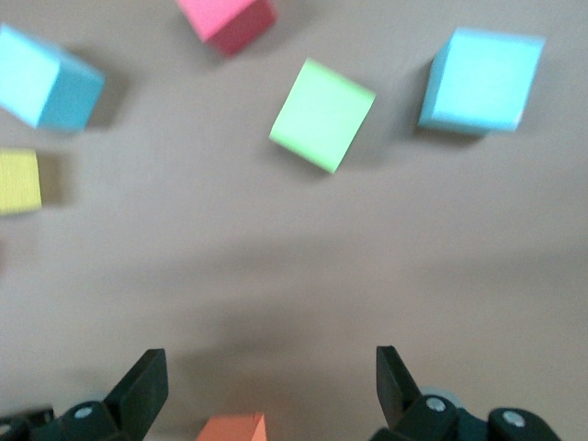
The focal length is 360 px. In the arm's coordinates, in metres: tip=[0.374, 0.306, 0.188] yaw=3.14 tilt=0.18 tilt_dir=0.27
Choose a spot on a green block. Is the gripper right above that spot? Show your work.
Green block: at (325, 109)
Going straight down, the gripper lands at: (317, 249)
Error right in the image ≈ 0.013 m
Error up in the image ≈ 0.125 m
Image right, in the arm's axes = (cos(yaw), sin(yaw)) = (cos(3.14), sin(3.14)) = (-1.000, 0.002)
Image up, in the arm's axes = (-sin(yaw), cos(yaw)) = (-0.002, -1.000)
Move = error right * image right + error up * image up = 0.013 * (-1.000, 0.002) + 0.125 * (-0.002, -1.000) = (-0.013, -0.125) m
Goal = tip + move = (0.374, 0.306) + (-0.013, -0.125) = (0.361, 0.181) m
Distance to move = sqrt((-0.013)^2 + (-0.125)^2) = 0.126 m
Lined up (within 0.02 m)? 0.126 >= 0.02, so no
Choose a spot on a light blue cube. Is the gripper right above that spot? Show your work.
Light blue cube: at (482, 71)
Going straight down, the gripper lands at: (317, 249)
Error right in the image ≈ 0.127 m
Error up in the image ≈ 0.149 m
Image right, in the arm's axes = (cos(yaw), sin(yaw)) = (cos(3.14), sin(3.14)) = (-1.000, 0.002)
Image up, in the arm's axes = (-sin(yaw), cos(yaw)) = (-0.002, -1.000)
Move = error right * image right + error up * image up = 0.127 * (-1.000, 0.002) + 0.149 * (-0.002, -1.000) = (-0.127, -0.149) m
Goal = tip + move = (0.374, 0.306) + (-0.127, -0.149) = (0.247, 0.157) m
Distance to move = sqrt((-0.127)^2 + (-0.149)^2) = 0.196 m
Lined up (within 0.02 m)? 0.196 >= 0.02, so no
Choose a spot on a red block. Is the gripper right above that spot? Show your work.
Red block: at (227, 25)
Going straight down, the gripper lands at: (317, 249)
Error right in the image ≈ -0.066 m
Error up in the image ≈ 0.196 m
Image right, in the arm's axes = (cos(yaw), sin(yaw)) = (cos(3.14), sin(3.14)) = (-1.000, 0.002)
Image up, in the arm's axes = (-sin(yaw), cos(yaw)) = (-0.002, -1.000)
Move = error right * image right + error up * image up = -0.066 * (-1.000, 0.002) + 0.196 * (-0.002, -1.000) = (0.066, -0.196) m
Goal = tip + move = (0.374, 0.306) + (0.066, -0.196) = (0.440, 0.110) m
Distance to move = sqrt(0.066^2 + (-0.196)^2) = 0.207 m
Lined up (within 0.02 m)? 0.207 >= 0.02, so no
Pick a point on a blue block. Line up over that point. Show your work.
Blue block: at (50, 89)
Going straight down, the gripper lands at: (317, 249)
Error right in the image ≈ -0.229 m
Error up in the image ≈ 0.153 m
Image right, in the arm's axes = (cos(yaw), sin(yaw)) = (cos(3.14), sin(3.14)) = (-1.000, 0.002)
Image up, in the arm's axes = (-sin(yaw), cos(yaw)) = (-0.002, -1.000)
Move = error right * image right + error up * image up = -0.229 * (-1.000, 0.002) + 0.153 * (-0.002, -1.000) = (0.229, -0.153) m
Goal = tip + move = (0.374, 0.306) + (0.229, -0.153) = (0.603, 0.153) m
Distance to move = sqrt(0.229^2 + (-0.153)^2) = 0.275 m
Already lined up (within 0.02 m)? 0.275 >= 0.02, so no
